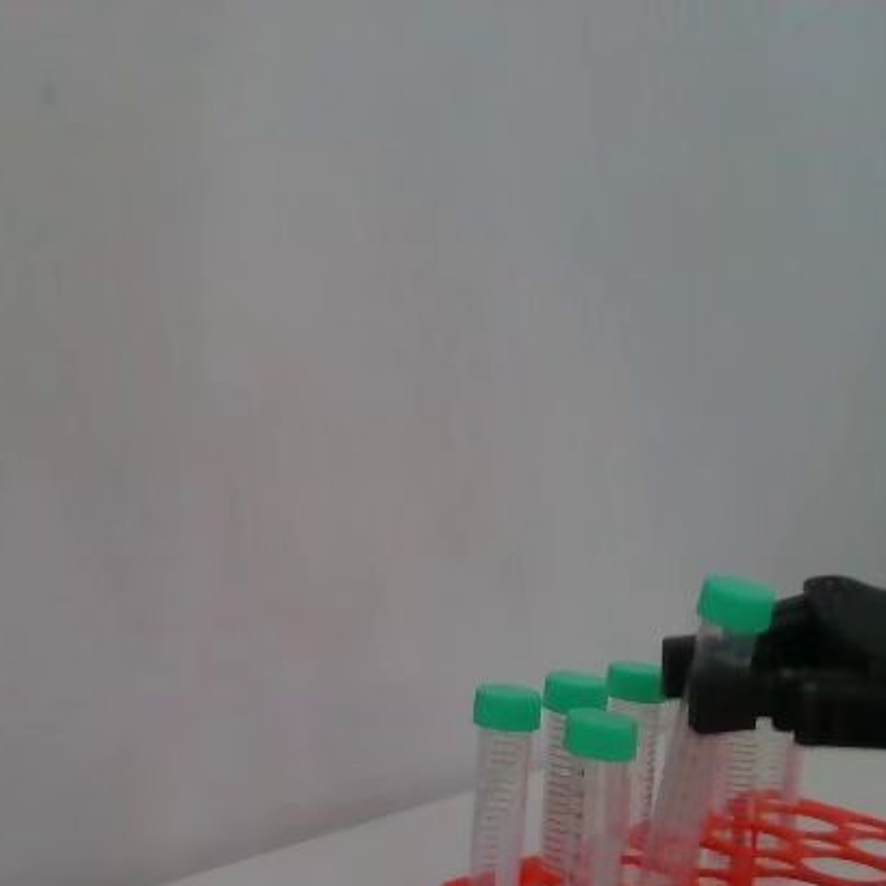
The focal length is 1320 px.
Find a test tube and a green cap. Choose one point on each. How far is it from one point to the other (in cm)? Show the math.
Test tube: at (504, 706), depth: about 40.4 cm
Green cap: at (596, 732), depth: about 38.0 cm
Offset across the image: about 2.3 cm
Depth offset = 40.4 - 38.0 = 2.4 cm
Straight-line distance = sqrt(offset across the image^2 + depth offset^2) = sqrt(2.3^2 + 2.4^2) = 3.3 cm
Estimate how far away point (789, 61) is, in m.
0.867
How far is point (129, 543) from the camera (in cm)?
53.4
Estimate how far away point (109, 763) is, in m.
0.537
